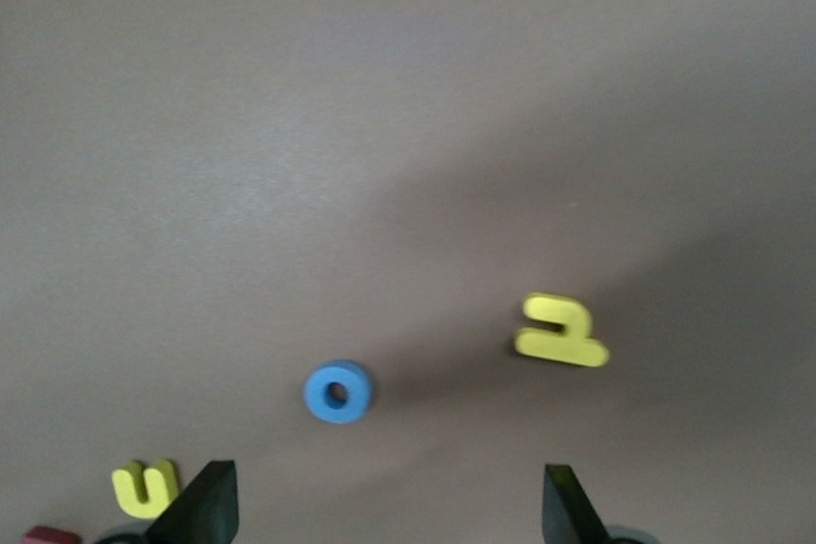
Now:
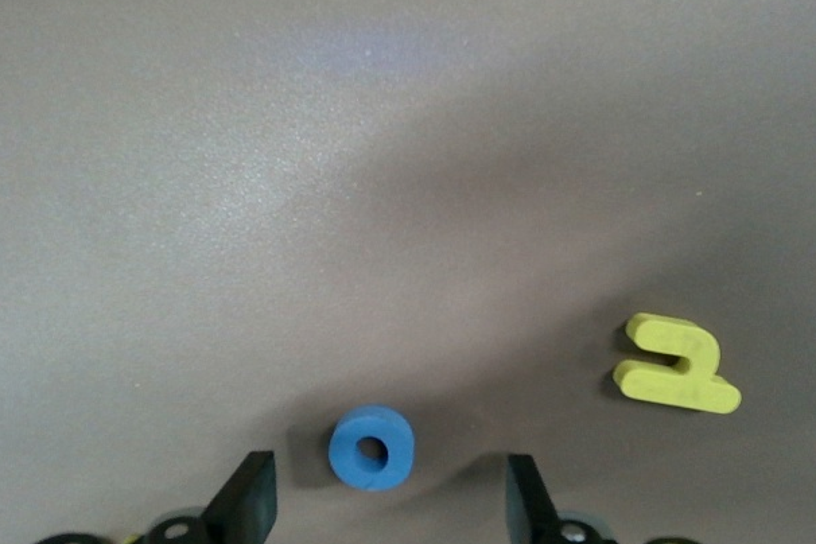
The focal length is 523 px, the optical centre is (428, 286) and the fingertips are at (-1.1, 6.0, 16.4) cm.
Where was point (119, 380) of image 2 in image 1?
[151, 341]
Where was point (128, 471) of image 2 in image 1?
[157, 410]
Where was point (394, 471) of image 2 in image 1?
[354, 408]
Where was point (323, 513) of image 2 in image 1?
[302, 440]
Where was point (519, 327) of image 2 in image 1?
[446, 302]
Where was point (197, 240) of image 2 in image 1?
[210, 237]
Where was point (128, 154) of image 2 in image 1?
[162, 174]
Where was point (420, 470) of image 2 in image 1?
[374, 406]
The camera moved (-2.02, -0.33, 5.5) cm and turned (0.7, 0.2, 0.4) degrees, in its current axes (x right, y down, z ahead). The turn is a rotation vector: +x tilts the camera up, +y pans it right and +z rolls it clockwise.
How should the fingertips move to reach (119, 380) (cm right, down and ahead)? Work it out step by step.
Same point in image 1: (151, 341)
Lens distortion: small
Corrected for the turn = (151, 341) rotated by (-0.7, -0.2, -0.4) degrees = (149, 350)
Disparity in x = 149 - 119 = 30 px
Pixels from centre = 149 - 428 = -279 px
Depth = (focal length × move right - pixels from centre × move ahead) / disparity = (523 × (-2.02) - (-279) × 5.5) / 30 = (-1056.46 - (-1534.5)) / 30 = 478.04 / 30 = 15.9 cm
Right of the camera = (x - centre x) × depth / focal length = (119 - 428) × 15.9 / 523 = -9.4 cm
Down from the camera = (y - centre y) × depth / focal length = (380 - 286) × 15.9 / 523 = 2.9 cm
Offset = (right, down, depth) - fingertips = (-9.4, 2.9, 15.9) - (-1.1, 6.0, 16.4) = (-8.3, -3.1, -0.5) cm
Between the fingers? no
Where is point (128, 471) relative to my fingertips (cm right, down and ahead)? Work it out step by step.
Same point in image 1: (157, 410)
Lens distortion: small
Corrected for the turn = (157, 410) rotated by (-0.7, -0.2, -0.4) degrees = (155, 419)
Disparity in y = 419 - 471 = -52 px
Pixels from centre = 419 - 286 = 133 px
Depth = (focal length × move down - pixels from centre × move ahead) / disparity = (523 × (-0.33) - 133 × 5.5) / (-52) = (-172.59 - 731.5) / (-52) = -904.09 / (-52) = 17.4 cm
Right of the camera ≈ -10.1 cm
Down from the camera ≈ 6.3 cm
Offset = (right, down, depth) - fingertips = (-10.1, 6.3, 17.4) - (-1.1, 6.0, 16.4) = (-9.0, 0.3, 1.0) cm
Between the fingers? no
